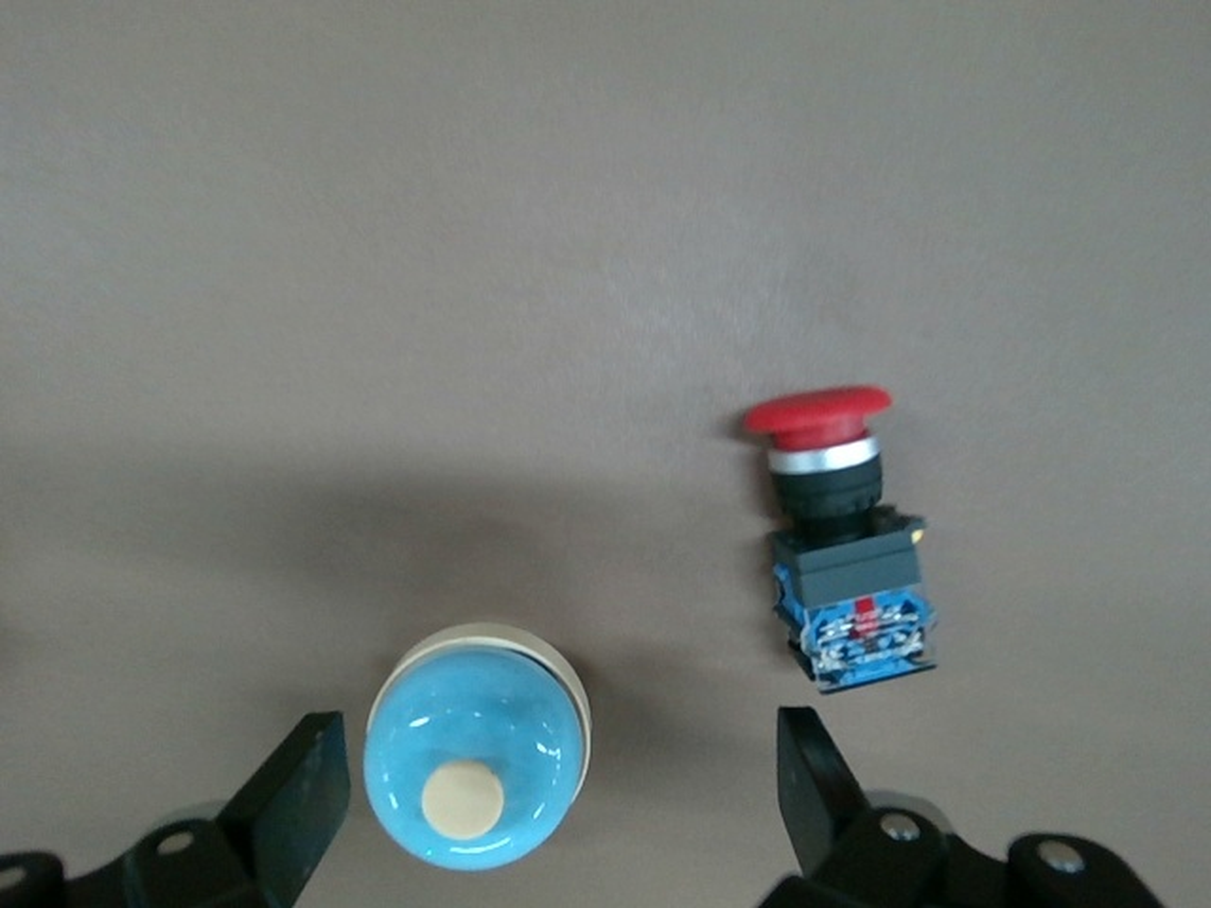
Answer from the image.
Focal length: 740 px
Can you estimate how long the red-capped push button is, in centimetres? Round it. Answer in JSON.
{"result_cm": 3}

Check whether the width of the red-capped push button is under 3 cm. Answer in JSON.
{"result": true}

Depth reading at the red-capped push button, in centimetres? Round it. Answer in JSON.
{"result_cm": 18}

